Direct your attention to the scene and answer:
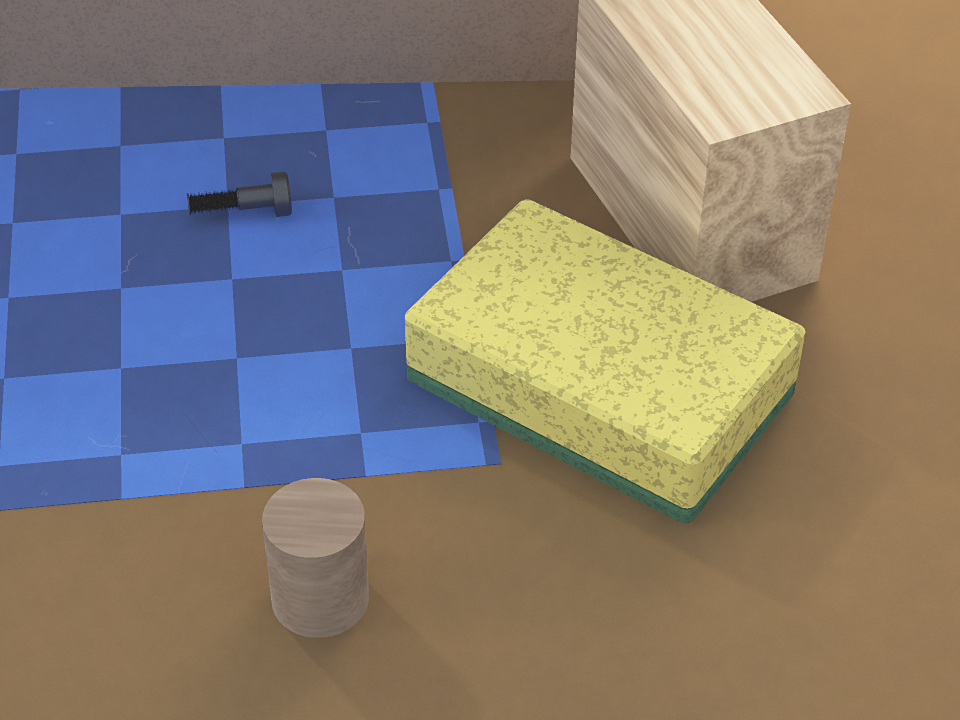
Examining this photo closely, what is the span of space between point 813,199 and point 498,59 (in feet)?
0.49

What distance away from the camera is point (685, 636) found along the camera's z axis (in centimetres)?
55.0

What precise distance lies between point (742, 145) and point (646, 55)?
4.7 centimetres

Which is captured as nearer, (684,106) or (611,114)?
(684,106)

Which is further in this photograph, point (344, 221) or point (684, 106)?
point (344, 221)

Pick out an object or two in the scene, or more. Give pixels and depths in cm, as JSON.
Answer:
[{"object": "sponge", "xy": [604, 357], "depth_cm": 58.3}, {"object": "bolt", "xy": [248, 197], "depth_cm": 66.0}]

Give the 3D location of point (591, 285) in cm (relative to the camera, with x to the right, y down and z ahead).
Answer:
(3.5, -2.3, 60.4)

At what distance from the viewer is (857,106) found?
713 millimetres

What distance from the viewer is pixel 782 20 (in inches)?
29.49

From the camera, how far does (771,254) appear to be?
0.63 meters

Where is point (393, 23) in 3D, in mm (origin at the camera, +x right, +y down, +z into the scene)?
(-31, -121, 701)

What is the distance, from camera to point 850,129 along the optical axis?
0.70 meters

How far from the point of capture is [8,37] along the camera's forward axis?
70.0 cm

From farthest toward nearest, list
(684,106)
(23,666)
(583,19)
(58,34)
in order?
(58,34) → (583,19) → (684,106) → (23,666)

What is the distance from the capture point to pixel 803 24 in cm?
74.7

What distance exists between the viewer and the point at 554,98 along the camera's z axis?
715mm

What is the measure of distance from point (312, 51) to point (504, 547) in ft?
0.74

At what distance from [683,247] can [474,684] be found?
6.49 inches
